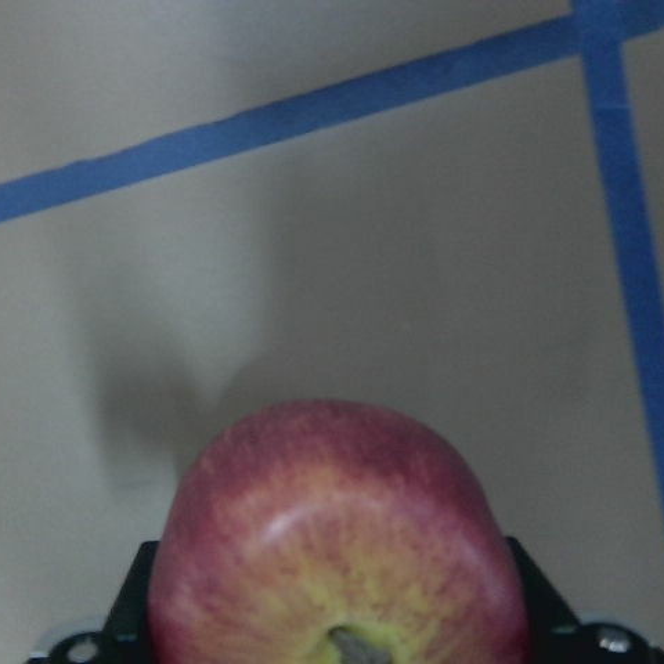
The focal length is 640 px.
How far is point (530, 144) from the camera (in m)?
0.175
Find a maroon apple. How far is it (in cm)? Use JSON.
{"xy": [332, 536], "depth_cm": 12.9}
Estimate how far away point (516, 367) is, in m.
0.185
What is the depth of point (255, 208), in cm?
17.9
